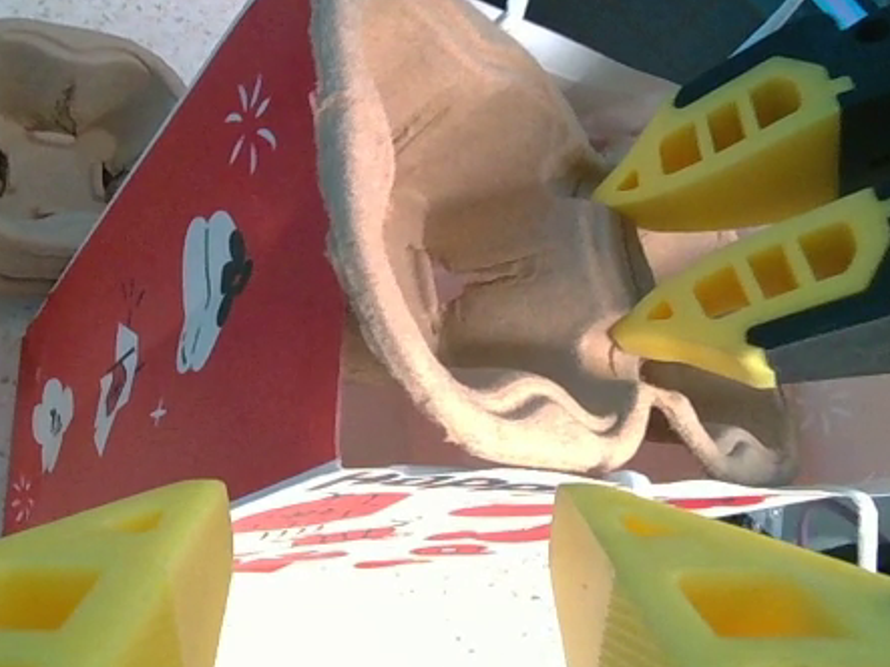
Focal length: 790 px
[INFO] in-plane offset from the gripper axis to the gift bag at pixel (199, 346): Left: 43 mm / down: 29 mm
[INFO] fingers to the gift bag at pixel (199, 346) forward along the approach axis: 76 mm
